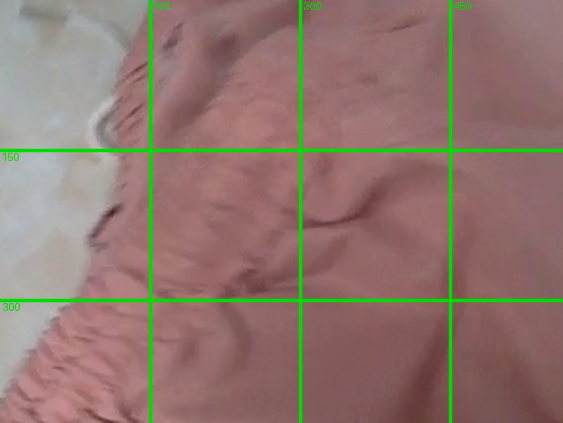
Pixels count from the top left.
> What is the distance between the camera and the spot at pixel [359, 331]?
8.3 inches
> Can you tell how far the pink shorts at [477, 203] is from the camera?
8.3 inches
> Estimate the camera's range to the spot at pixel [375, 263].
8.5 inches
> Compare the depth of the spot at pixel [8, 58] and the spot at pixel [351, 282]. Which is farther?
The spot at pixel [8, 58]
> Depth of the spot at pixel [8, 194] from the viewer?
11.4 inches
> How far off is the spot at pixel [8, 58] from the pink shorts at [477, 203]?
7.9 inches
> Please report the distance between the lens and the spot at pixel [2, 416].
8.7 inches
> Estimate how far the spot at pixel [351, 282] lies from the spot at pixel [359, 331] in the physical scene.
0.5 inches
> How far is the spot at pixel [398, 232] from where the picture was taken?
8.4 inches
